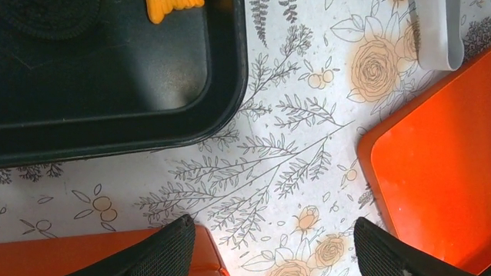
please estimate depth for the black tray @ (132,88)
(Unit: mm) Just the number.
Answer: 177
In the photo, does the black tray appear to the left of the hand? Write 1 for yes and 0 for no.
Answer: 1
